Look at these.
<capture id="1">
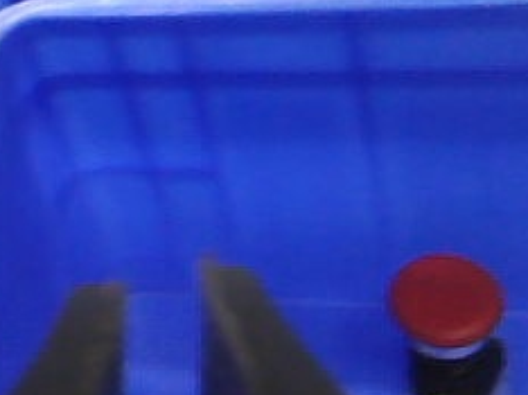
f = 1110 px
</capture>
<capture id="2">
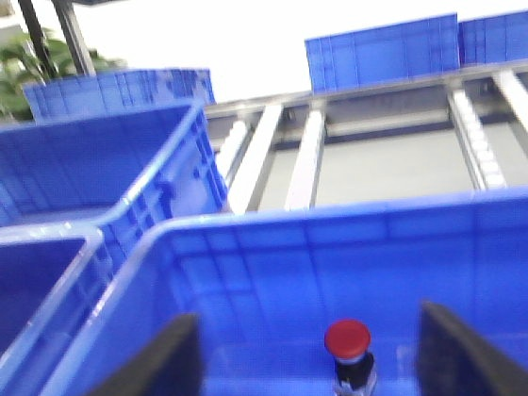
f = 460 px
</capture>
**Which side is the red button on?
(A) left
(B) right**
(B)

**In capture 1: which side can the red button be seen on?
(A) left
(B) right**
(B)

